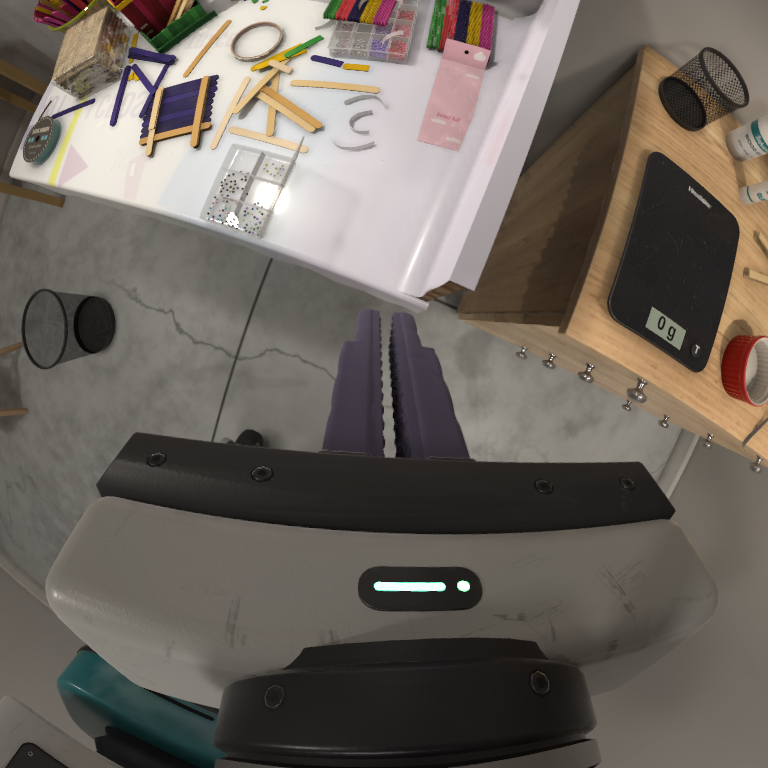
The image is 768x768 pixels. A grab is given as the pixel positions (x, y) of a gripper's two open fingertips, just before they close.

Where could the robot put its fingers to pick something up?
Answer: [[31, 167], [61, 123]]

